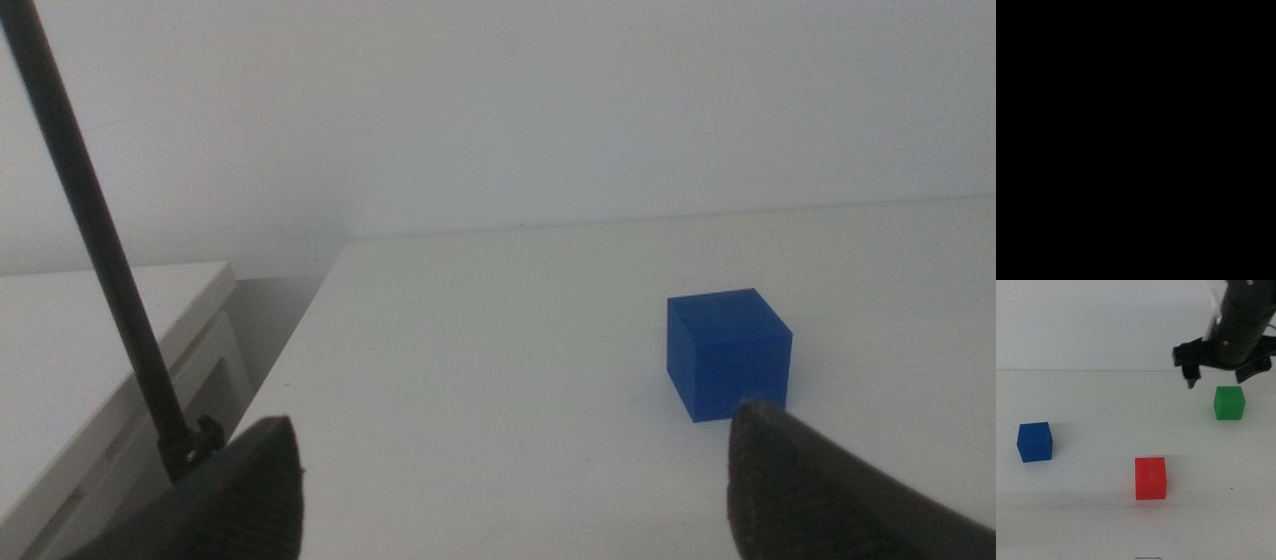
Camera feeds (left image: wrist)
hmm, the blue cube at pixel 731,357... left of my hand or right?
right
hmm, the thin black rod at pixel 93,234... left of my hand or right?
left
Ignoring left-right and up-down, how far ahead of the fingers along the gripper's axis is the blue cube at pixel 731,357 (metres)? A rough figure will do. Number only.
0.23
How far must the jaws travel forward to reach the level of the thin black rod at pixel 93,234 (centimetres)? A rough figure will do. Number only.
31
